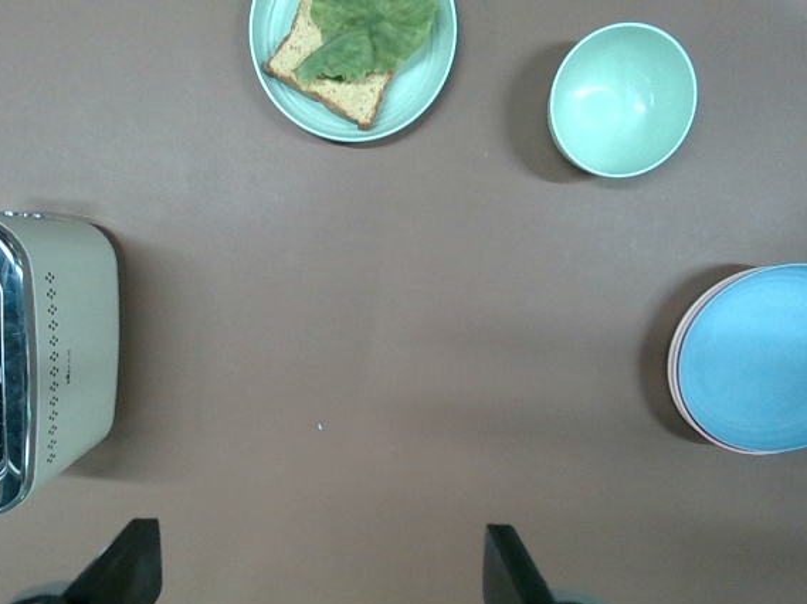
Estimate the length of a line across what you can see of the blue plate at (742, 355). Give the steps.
Physical span: about 18.1 cm
Edge pixels: (741, 277), (741, 450)
Apparent span = 450 - 277 = 173 px
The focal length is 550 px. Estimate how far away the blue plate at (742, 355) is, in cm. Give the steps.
Depth = focal length * physical span / apparent span = 550 * 18.1 / 173 = 57.5 cm
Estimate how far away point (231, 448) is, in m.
0.624
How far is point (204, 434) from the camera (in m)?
0.621
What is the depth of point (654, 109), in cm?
52.7
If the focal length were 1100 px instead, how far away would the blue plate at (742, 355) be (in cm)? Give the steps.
Depth = focal length * physical span / apparent span = 1100 * 18.1 / 173 = 115.1 cm
